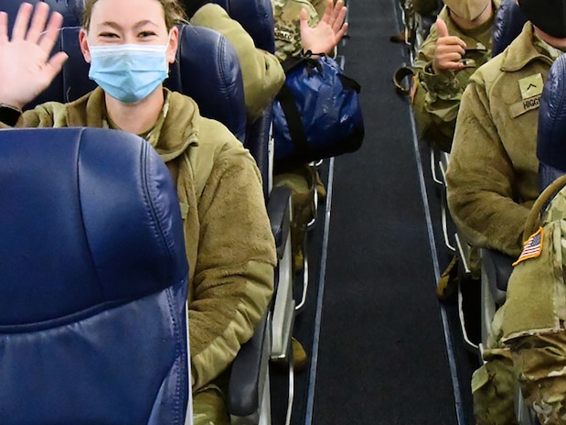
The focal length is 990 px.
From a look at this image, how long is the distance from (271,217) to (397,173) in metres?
3.03

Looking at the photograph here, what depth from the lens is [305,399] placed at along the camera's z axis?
386 cm

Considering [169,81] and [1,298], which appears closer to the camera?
[1,298]

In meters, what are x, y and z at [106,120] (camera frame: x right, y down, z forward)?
(-0.47, -0.25, 2.73)

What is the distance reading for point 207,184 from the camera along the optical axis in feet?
8.73

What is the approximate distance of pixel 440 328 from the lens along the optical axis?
14.2 ft

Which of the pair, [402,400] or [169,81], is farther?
[402,400]

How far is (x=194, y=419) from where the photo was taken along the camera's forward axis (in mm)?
2324

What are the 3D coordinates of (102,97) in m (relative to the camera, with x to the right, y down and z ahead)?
(-0.49, -0.31, 2.77)

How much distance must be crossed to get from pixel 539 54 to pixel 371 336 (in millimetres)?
1576

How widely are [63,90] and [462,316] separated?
1853mm

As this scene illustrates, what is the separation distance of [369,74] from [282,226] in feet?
17.5

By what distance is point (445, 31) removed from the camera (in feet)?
14.2

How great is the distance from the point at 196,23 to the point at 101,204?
201 cm

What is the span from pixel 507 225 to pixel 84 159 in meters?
1.67

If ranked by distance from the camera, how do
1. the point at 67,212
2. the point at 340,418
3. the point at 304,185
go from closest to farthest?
the point at 67,212 → the point at 340,418 → the point at 304,185

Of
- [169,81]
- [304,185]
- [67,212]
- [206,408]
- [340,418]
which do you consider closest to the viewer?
[67,212]

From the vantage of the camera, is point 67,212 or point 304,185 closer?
point 67,212

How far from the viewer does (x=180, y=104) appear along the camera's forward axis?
270 cm

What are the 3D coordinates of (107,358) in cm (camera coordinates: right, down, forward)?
(-32, 27, 186)

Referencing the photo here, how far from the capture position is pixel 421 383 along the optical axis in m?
3.91

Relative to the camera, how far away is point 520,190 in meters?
3.34

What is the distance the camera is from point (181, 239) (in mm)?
1874
